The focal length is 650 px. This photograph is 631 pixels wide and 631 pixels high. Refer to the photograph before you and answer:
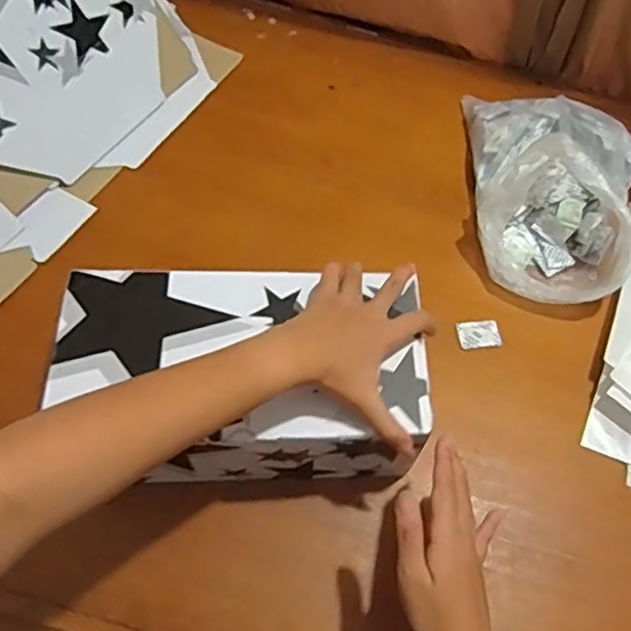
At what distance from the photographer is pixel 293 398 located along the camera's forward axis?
19.22 inches

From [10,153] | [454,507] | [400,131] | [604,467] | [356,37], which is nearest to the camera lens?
[454,507]

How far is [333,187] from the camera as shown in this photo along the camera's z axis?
71.8cm

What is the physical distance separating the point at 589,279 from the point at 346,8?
46.9 cm

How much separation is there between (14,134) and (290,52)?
340 millimetres

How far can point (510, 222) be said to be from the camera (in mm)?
672

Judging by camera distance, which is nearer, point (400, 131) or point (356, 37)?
point (400, 131)

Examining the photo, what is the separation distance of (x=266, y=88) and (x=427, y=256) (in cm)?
28.7

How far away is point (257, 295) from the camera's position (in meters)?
0.528

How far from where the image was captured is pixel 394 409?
0.478 meters

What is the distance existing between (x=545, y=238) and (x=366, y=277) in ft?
0.819

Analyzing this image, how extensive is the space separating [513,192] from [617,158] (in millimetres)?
134

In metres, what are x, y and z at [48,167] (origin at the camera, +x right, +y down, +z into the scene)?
(-0.268, -0.149, 0.685)

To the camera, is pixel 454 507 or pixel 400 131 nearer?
pixel 454 507

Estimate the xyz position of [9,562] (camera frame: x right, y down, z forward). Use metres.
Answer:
(-0.143, 0.116, 0.314)

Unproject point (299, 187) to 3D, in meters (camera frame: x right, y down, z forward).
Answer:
(-0.015, -0.139, 0.716)

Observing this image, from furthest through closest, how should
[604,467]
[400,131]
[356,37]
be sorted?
[356,37] > [400,131] > [604,467]

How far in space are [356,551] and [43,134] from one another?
504 mm

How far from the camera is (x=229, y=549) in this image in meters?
0.515

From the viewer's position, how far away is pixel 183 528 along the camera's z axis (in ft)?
1.708

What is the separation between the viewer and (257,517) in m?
0.526

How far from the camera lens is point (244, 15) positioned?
0.844 m

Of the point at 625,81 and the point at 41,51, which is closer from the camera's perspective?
the point at 41,51
